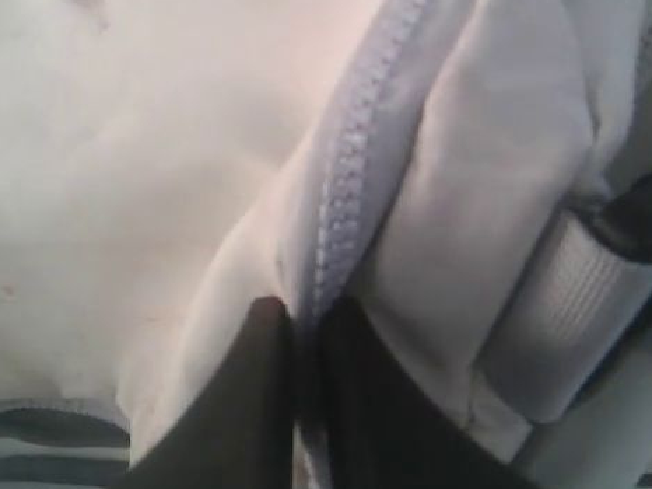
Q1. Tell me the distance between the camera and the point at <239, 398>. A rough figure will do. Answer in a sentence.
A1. From the viewpoint of this photo, the point at <239, 398> is 9 cm away.

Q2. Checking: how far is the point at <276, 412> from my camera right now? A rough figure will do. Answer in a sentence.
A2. The depth of the point at <276, 412> is 9 cm.

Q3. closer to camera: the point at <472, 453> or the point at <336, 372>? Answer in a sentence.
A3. Comparing the point at <472, 453> and the point at <336, 372>, the smaller distance from the camera belongs to the point at <472, 453>.

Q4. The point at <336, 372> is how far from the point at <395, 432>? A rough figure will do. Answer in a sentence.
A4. A string stretched from the point at <395, 432> to the point at <336, 372> would measure 2 cm.

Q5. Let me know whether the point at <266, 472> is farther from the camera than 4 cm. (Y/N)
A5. Y

